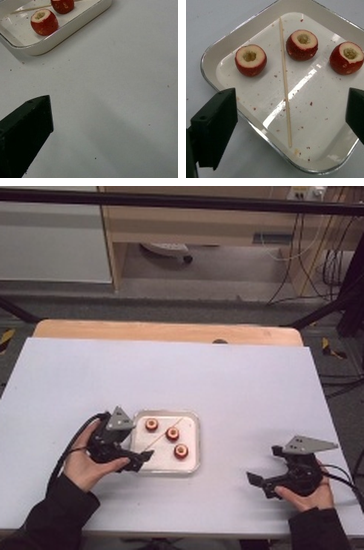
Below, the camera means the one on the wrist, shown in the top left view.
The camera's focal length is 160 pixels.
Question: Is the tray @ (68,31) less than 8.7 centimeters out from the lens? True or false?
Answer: false

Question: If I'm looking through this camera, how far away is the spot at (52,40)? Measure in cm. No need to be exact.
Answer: 18 centimeters

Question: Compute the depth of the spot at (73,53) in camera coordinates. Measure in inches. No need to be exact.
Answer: 7 inches

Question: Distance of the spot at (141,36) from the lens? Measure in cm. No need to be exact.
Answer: 16 centimeters

